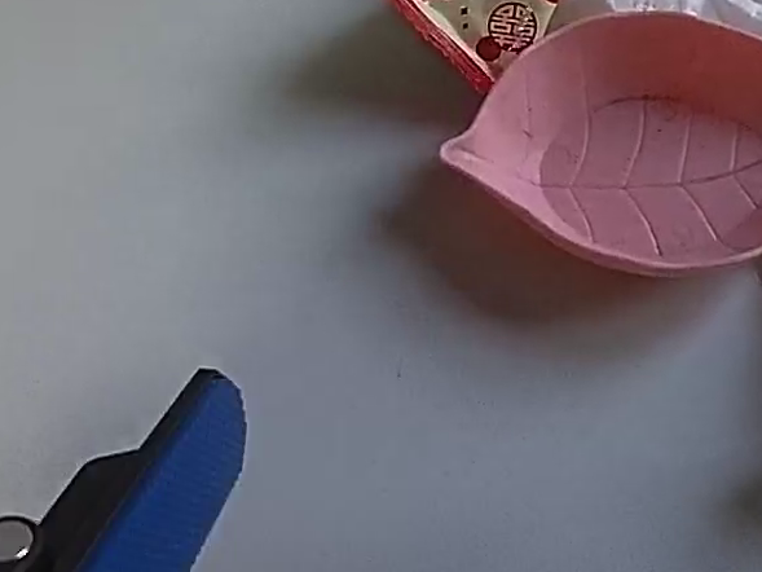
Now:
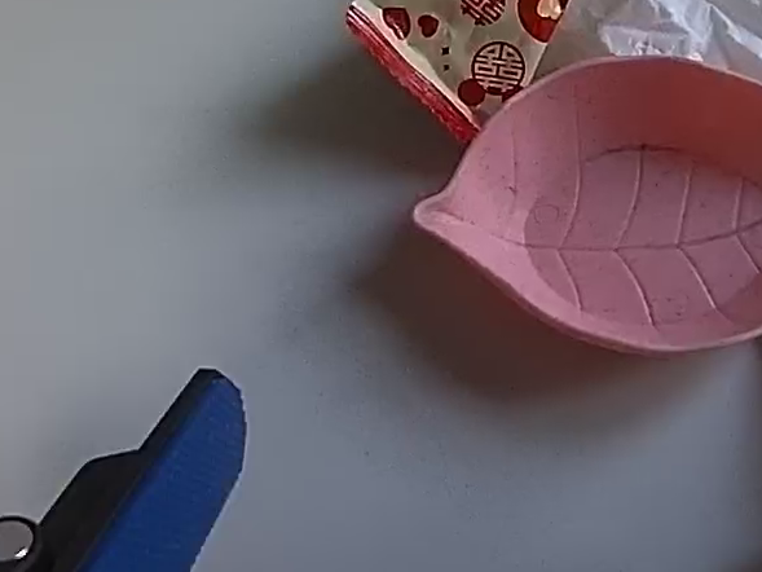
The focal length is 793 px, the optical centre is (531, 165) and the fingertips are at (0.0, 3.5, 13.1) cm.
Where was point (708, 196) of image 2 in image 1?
[706, 139]
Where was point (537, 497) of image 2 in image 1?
[555, 412]
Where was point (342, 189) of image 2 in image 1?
[367, 137]
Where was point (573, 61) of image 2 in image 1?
[580, 17]
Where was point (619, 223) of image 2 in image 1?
[625, 164]
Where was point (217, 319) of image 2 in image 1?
[242, 268]
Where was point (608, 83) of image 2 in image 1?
[612, 37]
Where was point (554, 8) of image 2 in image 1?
out of view
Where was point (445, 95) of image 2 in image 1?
[464, 50]
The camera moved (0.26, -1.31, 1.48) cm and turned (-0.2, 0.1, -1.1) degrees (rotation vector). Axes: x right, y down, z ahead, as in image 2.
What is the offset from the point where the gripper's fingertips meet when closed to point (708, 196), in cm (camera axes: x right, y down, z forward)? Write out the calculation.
Match in image 1: (706, 139)
Lens distortion: small
With the camera's turn undone = (706, 139) rotated by (0.2, -0.1, 1.1) degrees = (705, 140)
Shift in y = 140 - 196 = -56 px
Pixels from centre = 140 - 165 = -25 px
Depth = (focal length * move down - pixels from centre * move ahead) / shift = (793 * (-1.31) - (-25) * 1.48) / (-56) = (-1038.83 - (-37)) / (-56) = -1001.83 / (-56) = 17.9 cm
Right of the camera = (x - centre x) * depth / focal length = (708 - 531) * 17.9 / 793 = 4.0 cm
Down from the camera = (y - centre y) * depth / focal length = (196 - 165) * 17.9 / 793 = 0.7 cm
Offset = (right, down, depth) - fingertips = (4.0, 0.7, 17.9) - (0.0, 3.5, 13.1) = (4.0, -2.8, 4.8) cm
Would the fingertips close on that exact spot? no
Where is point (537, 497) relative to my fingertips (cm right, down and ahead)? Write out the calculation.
Match in image 1: (555, 412)
Lens distortion: too large to triangulate
Depth ≈ 14.4 cm
Right of the camera ≈ 0.1 cm
Down from the camera ≈ 6.4 cm
Offset = (right, down, depth) - fingertips = (0.1, 6.4, 14.4) - (0.0, 3.5, 13.1) = (0.1, 2.9, 1.3) cm
Would the fingertips close on that exact spot? no
